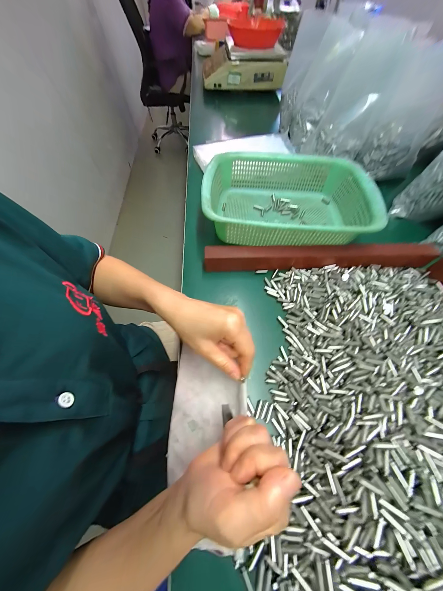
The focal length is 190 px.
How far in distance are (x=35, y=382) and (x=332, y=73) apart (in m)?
0.775

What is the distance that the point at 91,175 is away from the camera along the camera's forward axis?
129.9 cm

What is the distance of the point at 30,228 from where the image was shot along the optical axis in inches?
7.60

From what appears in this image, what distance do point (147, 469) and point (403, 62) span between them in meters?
0.829

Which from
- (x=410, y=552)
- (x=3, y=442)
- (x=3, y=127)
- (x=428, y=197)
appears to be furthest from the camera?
(x=3, y=127)

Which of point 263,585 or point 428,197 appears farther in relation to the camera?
point 428,197

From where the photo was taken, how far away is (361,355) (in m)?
0.231

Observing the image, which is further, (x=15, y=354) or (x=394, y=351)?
(x=394, y=351)

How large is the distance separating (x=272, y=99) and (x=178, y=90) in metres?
1.461

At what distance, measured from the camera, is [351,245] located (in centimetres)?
32.4

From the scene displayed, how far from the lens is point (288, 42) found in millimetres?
1035

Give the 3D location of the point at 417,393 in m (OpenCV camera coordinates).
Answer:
(0.228, 0.114, 0.220)

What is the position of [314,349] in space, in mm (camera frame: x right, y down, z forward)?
(123, 72, 251)

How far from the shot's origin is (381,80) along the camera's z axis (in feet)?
1.220

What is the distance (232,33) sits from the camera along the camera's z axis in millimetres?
702

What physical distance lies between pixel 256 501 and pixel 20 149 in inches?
75.51

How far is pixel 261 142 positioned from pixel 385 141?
0.968 ft

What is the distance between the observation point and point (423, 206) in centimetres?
38.4

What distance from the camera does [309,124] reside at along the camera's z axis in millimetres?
508

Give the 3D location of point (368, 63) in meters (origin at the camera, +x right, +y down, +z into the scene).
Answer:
(0.285, -0.449, 0.365)

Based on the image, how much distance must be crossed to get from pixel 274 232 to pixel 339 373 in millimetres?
224

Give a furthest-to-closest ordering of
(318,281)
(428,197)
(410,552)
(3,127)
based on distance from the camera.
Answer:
(3,127) → (428,197) → (318,281) → (410,552)
